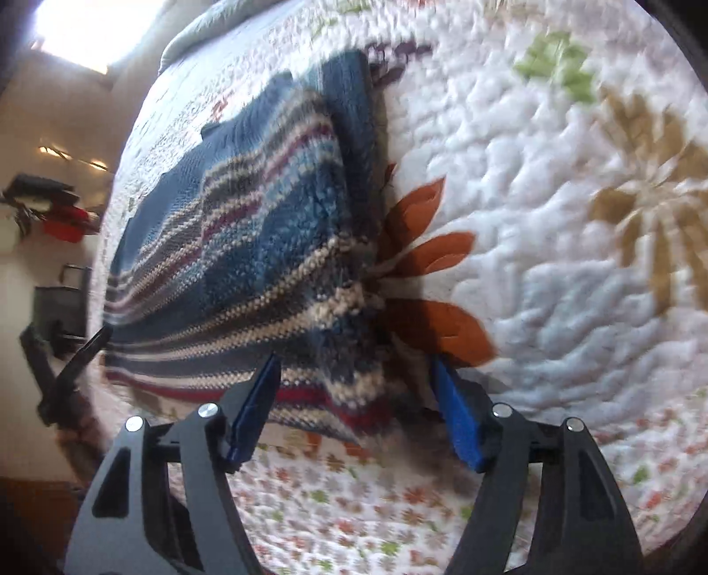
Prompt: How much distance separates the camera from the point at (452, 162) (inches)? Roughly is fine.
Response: Estimated at 5 inches.

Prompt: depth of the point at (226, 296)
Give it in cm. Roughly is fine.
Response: About 15 centimetres from the camera.

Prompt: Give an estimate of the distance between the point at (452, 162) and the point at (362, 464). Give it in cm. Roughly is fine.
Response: Approximately 17 centimetres.

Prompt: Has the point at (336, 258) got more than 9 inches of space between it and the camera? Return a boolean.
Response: False

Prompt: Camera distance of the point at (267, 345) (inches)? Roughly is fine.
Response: Looks like 6 inches.

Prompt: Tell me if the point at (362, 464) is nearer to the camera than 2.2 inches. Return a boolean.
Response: False

